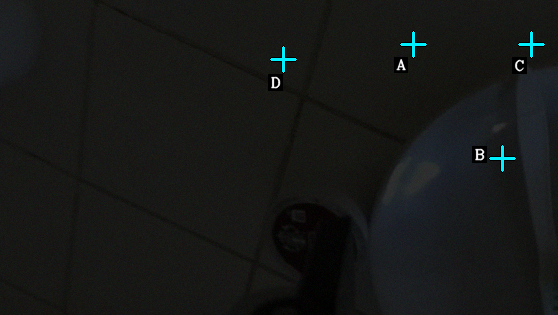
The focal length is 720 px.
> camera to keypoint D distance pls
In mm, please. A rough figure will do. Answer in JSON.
{"value_mm": 346}
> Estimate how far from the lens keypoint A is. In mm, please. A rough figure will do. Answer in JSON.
{"value_mm": 314}
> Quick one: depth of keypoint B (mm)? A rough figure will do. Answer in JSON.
{"value_mm": 305}
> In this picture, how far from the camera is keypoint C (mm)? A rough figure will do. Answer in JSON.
{"value_mm": 290}
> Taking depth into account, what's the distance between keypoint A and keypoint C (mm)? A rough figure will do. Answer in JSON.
{"value_mm": 52}
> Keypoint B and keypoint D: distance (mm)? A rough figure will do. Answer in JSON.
{"value_mm": 113}
